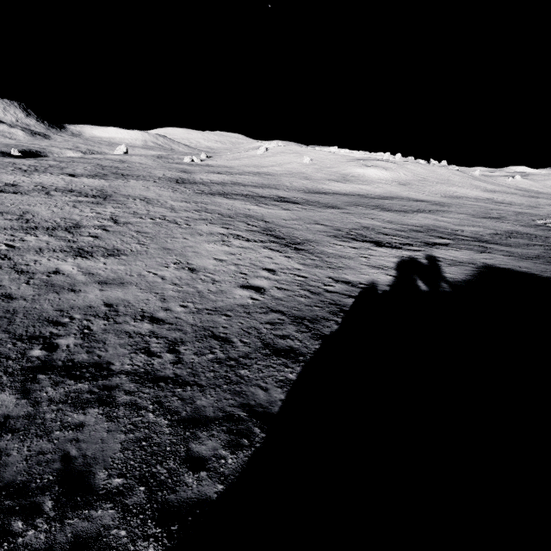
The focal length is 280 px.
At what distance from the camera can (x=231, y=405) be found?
7555mm

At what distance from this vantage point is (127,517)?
4.89 meters

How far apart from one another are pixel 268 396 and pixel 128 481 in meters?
3.70

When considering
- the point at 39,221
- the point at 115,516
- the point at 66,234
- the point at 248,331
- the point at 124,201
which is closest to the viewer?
the point at 115,516

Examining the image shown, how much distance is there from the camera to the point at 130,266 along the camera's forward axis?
679 inches

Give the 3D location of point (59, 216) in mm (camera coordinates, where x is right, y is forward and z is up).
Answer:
(-20500, 26188, 5606)

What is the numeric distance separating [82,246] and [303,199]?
1463 inches

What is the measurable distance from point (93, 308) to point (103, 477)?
8849 millimetres

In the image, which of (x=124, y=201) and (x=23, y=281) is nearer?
(x=23, y=281)

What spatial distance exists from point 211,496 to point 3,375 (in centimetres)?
794

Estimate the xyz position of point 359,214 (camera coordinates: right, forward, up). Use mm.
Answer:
(12226, 40125, 8840)

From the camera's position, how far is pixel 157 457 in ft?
19.7

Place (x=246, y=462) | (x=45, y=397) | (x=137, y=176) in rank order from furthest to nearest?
1. (x=137, y=176)
2. (x=45, y=397)
3. (x=246, y=462)

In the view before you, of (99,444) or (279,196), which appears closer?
(99,444)

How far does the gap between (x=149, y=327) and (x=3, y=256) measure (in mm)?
13156

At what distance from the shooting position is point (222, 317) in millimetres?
12484

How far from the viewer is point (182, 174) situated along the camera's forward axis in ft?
231

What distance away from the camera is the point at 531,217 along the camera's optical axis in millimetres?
52812

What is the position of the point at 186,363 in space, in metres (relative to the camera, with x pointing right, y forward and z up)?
(-3.03, 9.38, -3.01)

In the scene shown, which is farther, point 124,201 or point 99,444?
point 124,201

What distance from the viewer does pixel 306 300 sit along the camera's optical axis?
14.6 metres

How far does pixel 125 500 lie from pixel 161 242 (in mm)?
19106

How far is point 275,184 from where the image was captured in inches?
2618
